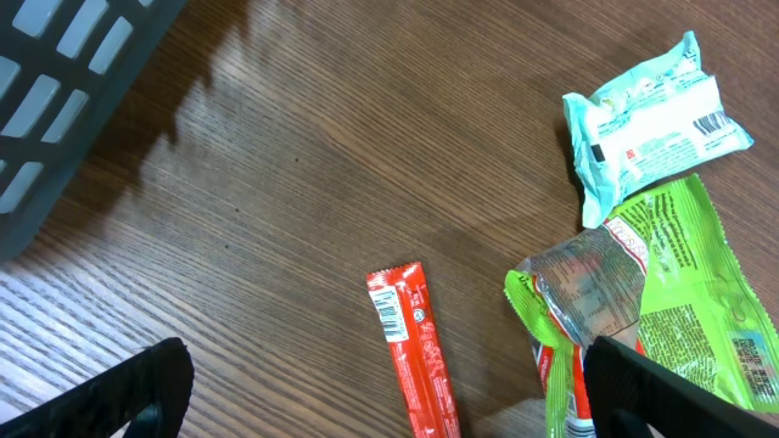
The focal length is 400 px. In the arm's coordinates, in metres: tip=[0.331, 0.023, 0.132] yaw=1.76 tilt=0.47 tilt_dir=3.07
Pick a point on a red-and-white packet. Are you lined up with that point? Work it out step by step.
Red-and-white packet: at (396, 285)
Where the gripper would land: (358, 275)
Gap right in the picture: about 0.023 m
Gap up in the picture: about -0.005 m
Picture right, in the arm's axes = (cos(yaw), sin(yaw)) = (cos(1.76), sin(1.76)) = (-0.188, 0.982)
Picture up, in the arm's axes = (-sin(yaw), cos(yaw)) = (-0.982, -0.188)
Move = gap right * picture right + gap up * picture up = 0.023 * (-0.188, 0.982) + (-0.005) * (-0.982, -0.188) = (0.001, 0.024) m
Goal = tip + move = (0.331, 0.023) + (0.001, 0.024) = (0.332, 0.047) m
Distance to move = sqrt(0.001^2 + 0.024^2) = 0.024 m
Lined up (within 0.02 m)? 0.024 >= 0.02, so no
